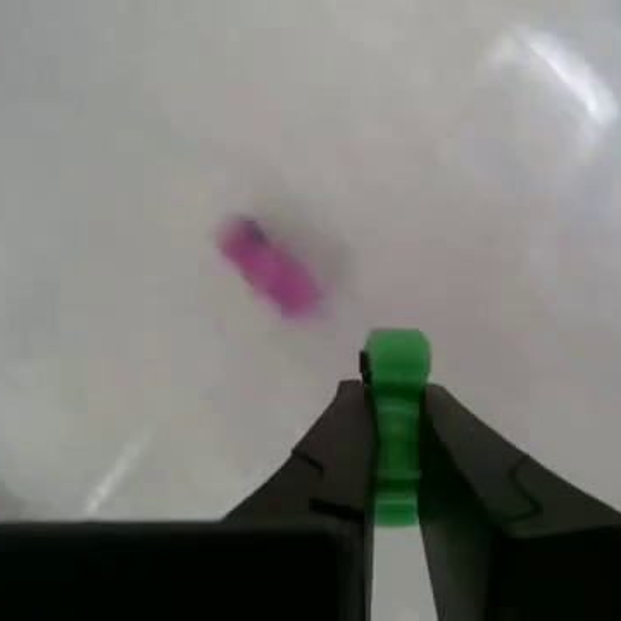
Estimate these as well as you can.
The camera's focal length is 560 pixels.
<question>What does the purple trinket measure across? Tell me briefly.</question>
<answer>Maybe 1.6 centimeters.</answer>
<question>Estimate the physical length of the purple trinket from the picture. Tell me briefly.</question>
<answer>Roughly 3.6 centimeters at its longest.</answer>
